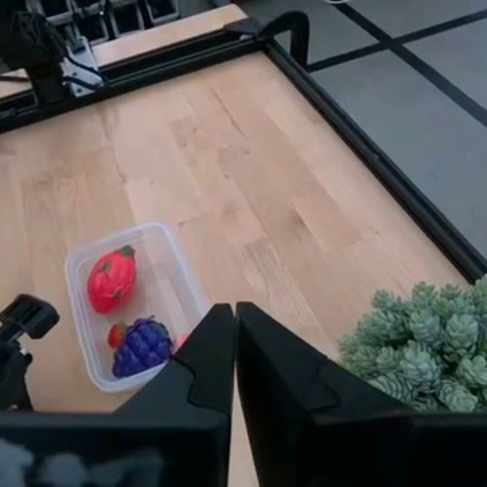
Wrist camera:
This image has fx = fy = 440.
The camera's distance to the red fruit @ x=111, y=277 comes out to 45.8 cm.
In reality, the red fruit @ x=111, y=277 is 4.9 cm wide.
